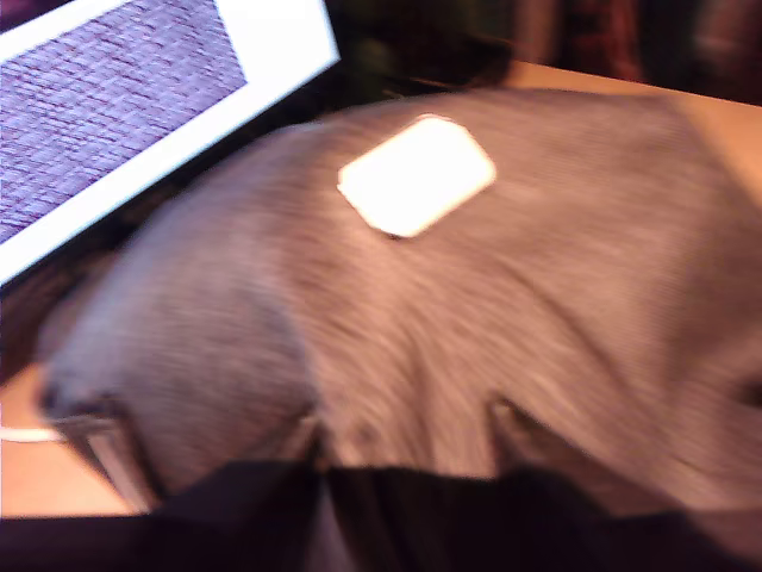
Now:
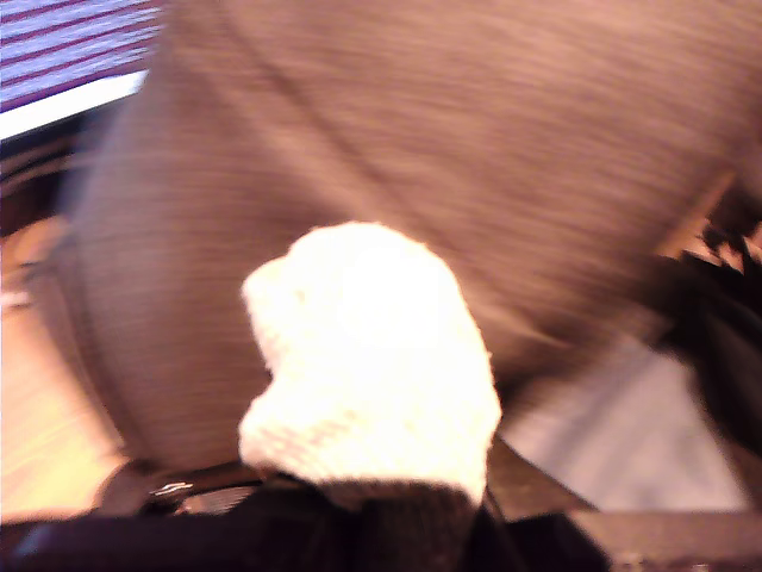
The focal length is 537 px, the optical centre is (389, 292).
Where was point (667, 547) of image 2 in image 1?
on the gripper
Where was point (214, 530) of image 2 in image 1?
on the gripper
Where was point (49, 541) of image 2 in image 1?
on the gripper
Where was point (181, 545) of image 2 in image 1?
on the gripper
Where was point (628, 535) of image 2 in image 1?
on the gripper
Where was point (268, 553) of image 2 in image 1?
on the gripper
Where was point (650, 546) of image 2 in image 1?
on the gripper
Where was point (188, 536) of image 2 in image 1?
on the gripper
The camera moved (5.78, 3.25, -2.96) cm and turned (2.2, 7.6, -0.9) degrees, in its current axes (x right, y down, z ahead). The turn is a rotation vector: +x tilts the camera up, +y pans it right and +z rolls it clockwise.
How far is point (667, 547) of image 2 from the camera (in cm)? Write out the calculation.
Same point in image 1: it moves with the camera, so can't triangulate
Estimated depth ≈ 5.3 cm
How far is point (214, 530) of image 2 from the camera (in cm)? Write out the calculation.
Same point in image 1: it moves with the camera, so can't triangulate
Estimated depth ≈ 5.7 cm
